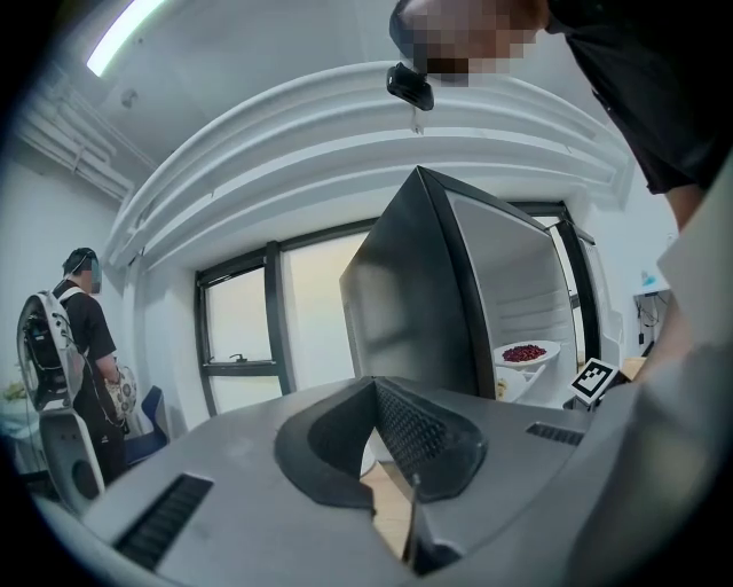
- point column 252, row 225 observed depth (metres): 0.906
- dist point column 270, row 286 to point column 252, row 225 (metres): 0.416
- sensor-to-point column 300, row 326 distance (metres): 1.102
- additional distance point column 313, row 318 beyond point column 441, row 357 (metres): 0.974
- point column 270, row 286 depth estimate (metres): 1.094
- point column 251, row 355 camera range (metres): 1.095
